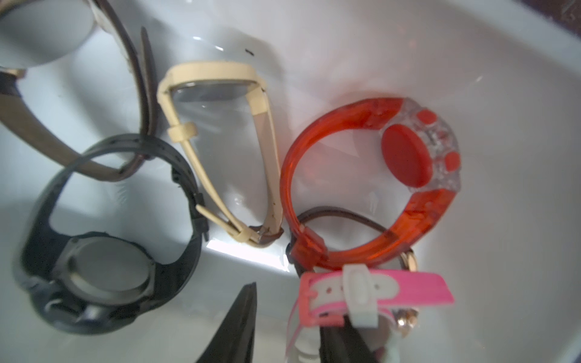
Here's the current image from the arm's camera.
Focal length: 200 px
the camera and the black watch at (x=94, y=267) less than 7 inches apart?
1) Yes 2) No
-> 1
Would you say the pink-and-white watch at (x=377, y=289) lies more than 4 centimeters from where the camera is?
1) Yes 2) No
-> 1
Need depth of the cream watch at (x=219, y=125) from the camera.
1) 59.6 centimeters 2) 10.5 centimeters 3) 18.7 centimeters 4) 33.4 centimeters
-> 2
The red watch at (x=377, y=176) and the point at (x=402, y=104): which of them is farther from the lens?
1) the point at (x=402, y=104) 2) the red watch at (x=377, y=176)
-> 2
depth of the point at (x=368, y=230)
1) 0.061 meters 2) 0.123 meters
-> 2
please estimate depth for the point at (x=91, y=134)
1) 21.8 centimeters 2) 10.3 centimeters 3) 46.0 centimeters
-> 2
